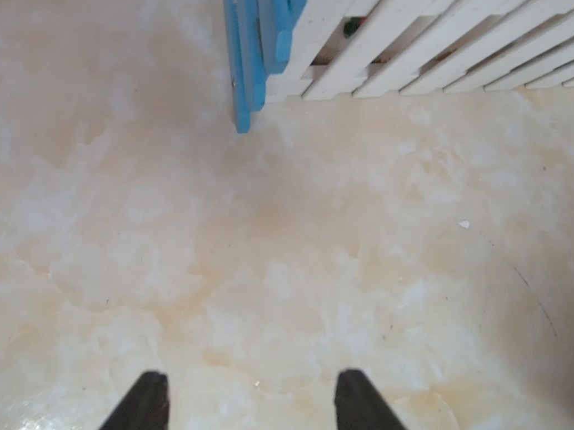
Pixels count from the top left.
What left-right shift would put the TCP in line with the crib? In mm, please. 91 mm right.
wrist camera: gripper needs up or down to point at the crib? Up.
In gripper-forward terms, how far away is the crib from the tips? In mm, please. 105 mm.
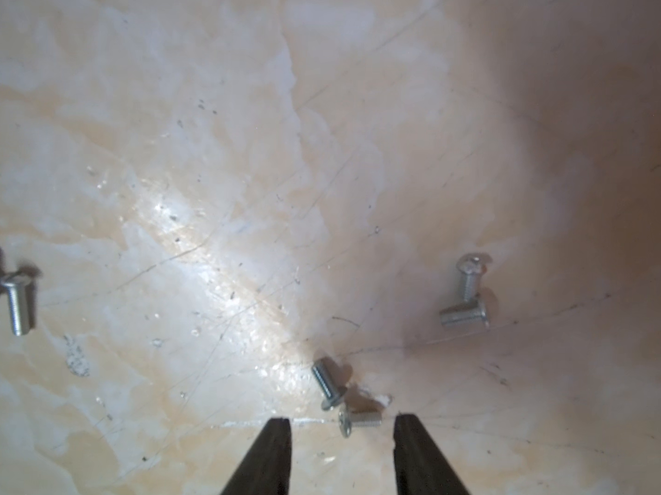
What left-right shift would put the TCP in line with the short screw seen at (15, 281)? In mm, please. 112 mm left.
wrist camera: gripper needs up or down to point at the short screw seen at (15, 281)? Up.
In gripper-forward terms, how far away is the short screw seen at (15, 281) from the tips? In mm, please. 30 mm.
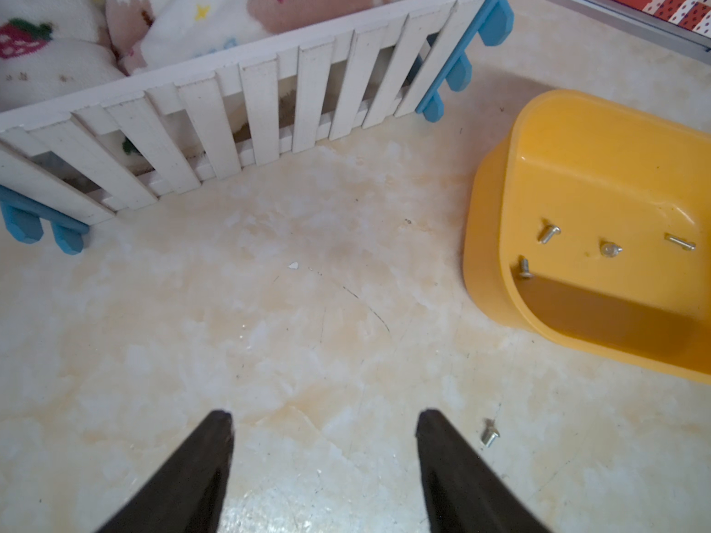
What left-right shift would put the TCP in line with the screw seen at (553, 230)? In mm, please. 192 mm right.
wrist camera: gripper needs up or down to point at the shallow yellow plastic storage box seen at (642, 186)? Up.
In gripper-forward terms, how far away is the screw seen at (553, 230) from the tips? In mm, please. 174 mm.
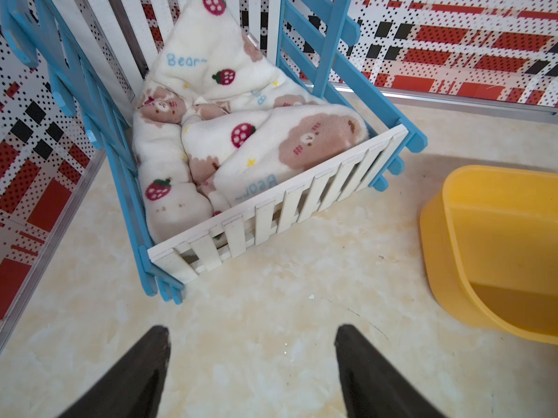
What left-right shift would put the TCP in line with the yellow storage box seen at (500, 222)? In mm, please. 318 mm right.
wrist camera: gripper needs up or down to point at the blanket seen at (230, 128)? Up.
In gripper-forward terms, how far away is the crib from the tips? In mm, please. 102 mm.
